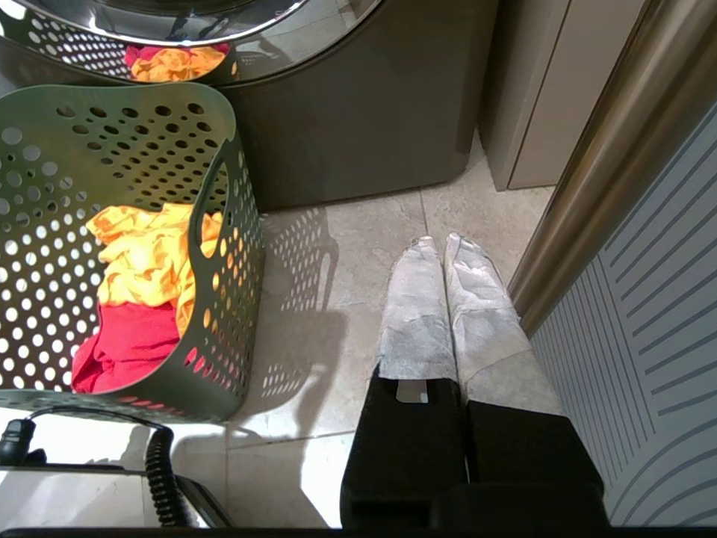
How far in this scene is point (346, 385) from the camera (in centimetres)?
71.4

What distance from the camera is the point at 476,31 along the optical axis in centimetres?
56.8

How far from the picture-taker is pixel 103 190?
0.72 metres

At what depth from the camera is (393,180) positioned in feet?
2.63

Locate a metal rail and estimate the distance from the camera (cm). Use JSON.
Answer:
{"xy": [635, 149], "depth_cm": 23.2}

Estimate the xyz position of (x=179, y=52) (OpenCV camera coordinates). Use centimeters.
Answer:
(-19.2, -23.3, 53.5)

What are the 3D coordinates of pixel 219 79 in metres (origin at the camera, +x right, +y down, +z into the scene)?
(-0.161, -0.220, 0.574)

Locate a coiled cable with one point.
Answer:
[161,471]

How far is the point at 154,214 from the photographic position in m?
0.78

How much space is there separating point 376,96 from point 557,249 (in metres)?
0.38

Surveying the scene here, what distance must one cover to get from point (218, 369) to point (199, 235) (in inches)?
6.41

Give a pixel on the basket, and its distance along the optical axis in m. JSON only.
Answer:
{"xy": [19, 223], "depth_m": 0.618}

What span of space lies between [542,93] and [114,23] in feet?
1.67

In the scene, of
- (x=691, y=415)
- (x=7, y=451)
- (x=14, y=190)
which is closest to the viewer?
(x=691, y=415)

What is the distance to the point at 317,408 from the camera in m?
0.70

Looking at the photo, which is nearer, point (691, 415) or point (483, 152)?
point (691, 415)

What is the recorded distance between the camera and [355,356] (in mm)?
733

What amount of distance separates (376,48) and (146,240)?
1.254 feet

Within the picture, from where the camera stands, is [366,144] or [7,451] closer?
[7,451]

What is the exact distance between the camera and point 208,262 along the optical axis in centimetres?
48.5
